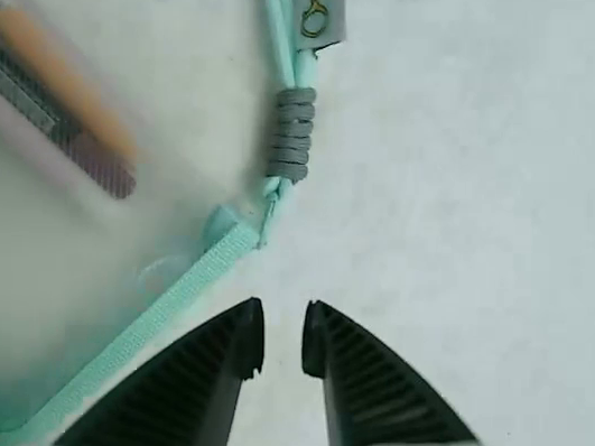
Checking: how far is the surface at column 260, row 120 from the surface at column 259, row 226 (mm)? Going straight from the surface at column 260, row 120 to the surface at column 259, row 226 covers 45 millimeters.
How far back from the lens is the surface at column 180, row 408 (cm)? The distance between the lens and the surface at column 180, row 408 is 9.3 centimeters.
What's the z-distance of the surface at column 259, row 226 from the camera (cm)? Along the camera's viewing axis, the surface at column 259, row 226 is 21.4 centimeters out.
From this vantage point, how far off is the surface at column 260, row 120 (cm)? The surface at column 260, row 120 has a depth from the camera of 21.2 centimeters.
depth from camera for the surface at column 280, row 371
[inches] From the lens, the surface at column 280, row 371 is about 8.7 inches away.
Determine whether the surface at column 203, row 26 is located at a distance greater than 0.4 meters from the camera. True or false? false
